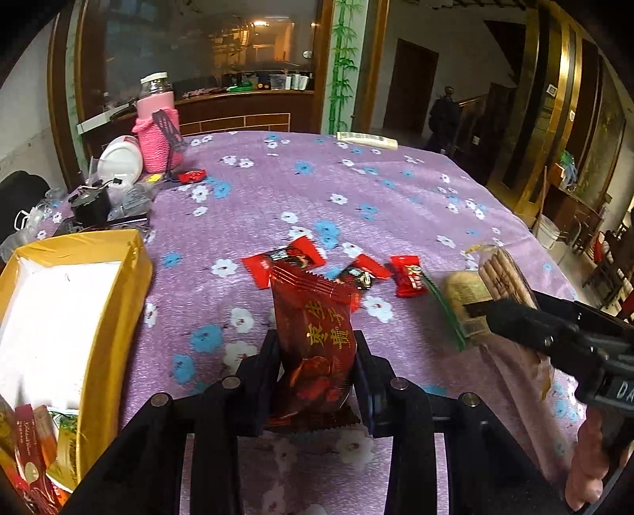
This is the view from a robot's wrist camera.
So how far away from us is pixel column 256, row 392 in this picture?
Approximately 7.3 cm.
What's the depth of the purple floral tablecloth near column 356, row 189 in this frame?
Approximately 32.8 cm.
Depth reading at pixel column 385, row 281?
Approximately 21.2 cm.
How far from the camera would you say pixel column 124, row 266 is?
Approximately 13.5 cm.
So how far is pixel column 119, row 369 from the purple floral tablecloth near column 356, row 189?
Approximately 33.9 cm.
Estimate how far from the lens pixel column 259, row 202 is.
Approximately 27.9 cm.
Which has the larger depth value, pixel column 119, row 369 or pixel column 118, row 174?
Pixel column 118, row 174.
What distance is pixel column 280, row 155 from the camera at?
Approximately 38.8 cm.
